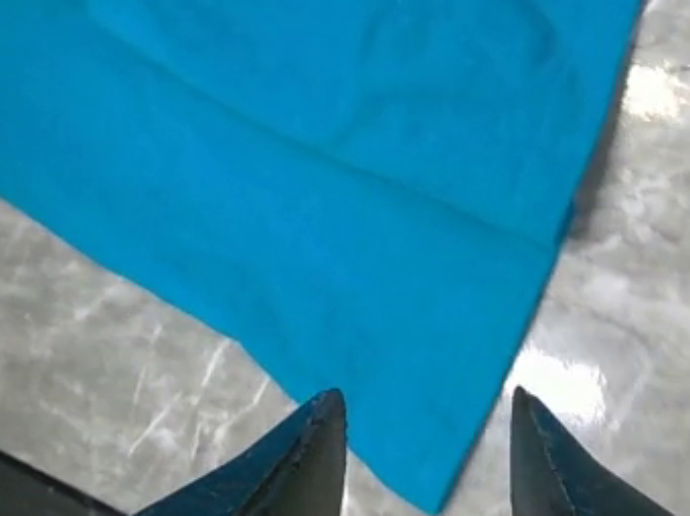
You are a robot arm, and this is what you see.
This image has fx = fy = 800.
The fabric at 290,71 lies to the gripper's left.
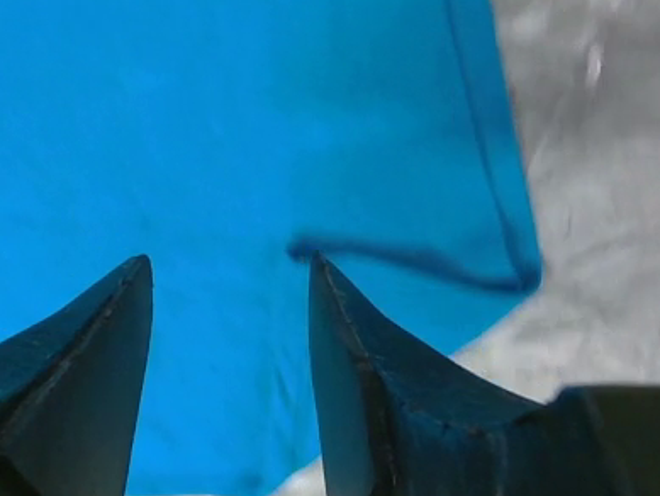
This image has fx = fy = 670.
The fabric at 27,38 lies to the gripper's left.
